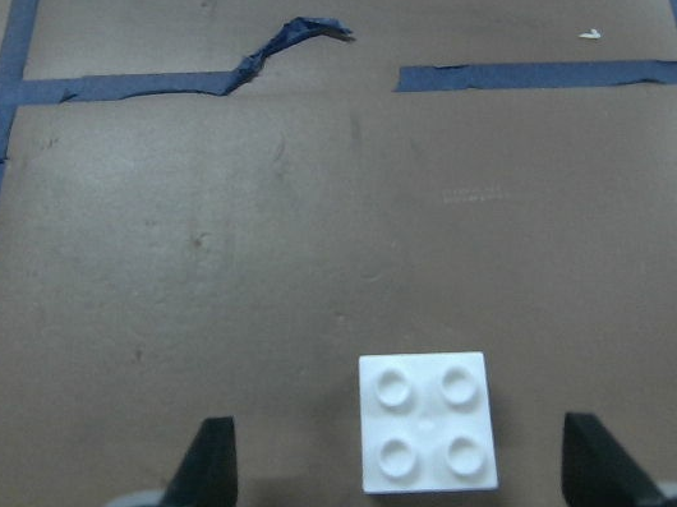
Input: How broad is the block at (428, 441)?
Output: 3.2 cm.
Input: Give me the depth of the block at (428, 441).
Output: 14.5 cm.
